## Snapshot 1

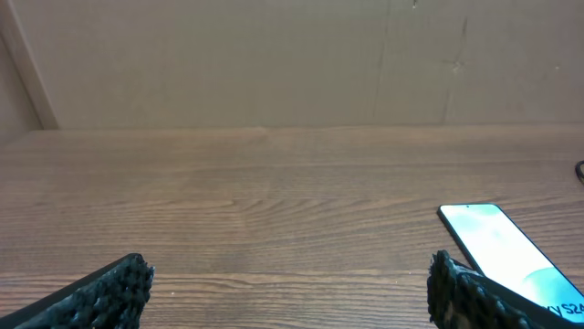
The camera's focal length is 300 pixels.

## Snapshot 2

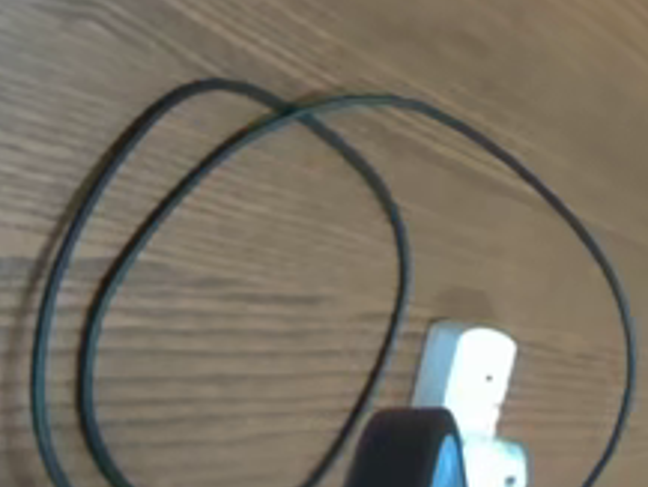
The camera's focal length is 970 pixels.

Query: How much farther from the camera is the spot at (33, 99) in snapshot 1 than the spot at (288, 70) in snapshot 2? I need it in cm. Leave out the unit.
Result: 16.0
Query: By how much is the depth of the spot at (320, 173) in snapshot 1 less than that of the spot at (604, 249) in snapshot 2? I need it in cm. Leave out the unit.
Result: 21.0
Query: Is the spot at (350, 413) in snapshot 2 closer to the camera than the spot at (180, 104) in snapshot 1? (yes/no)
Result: Yes.
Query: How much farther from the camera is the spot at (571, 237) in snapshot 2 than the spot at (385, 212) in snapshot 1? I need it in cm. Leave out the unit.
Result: 25.7
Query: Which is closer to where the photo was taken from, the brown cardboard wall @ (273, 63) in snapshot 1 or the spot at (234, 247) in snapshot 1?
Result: spot at (234, 247) in snapshot 1
